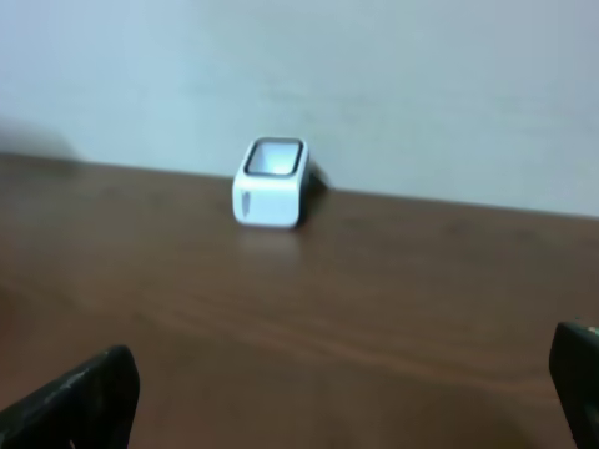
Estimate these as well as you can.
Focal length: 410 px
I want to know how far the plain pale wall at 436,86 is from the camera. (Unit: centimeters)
approx. 52.4 centimeters
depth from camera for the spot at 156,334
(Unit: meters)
approx. 0.372 meters
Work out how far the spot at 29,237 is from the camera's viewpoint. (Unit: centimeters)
approx. 53.6 centimeters
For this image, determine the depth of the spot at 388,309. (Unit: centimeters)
approx. 38.7 centimeters
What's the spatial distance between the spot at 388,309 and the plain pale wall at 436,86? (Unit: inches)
approx. 12.4 inches
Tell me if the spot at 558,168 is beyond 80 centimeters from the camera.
no
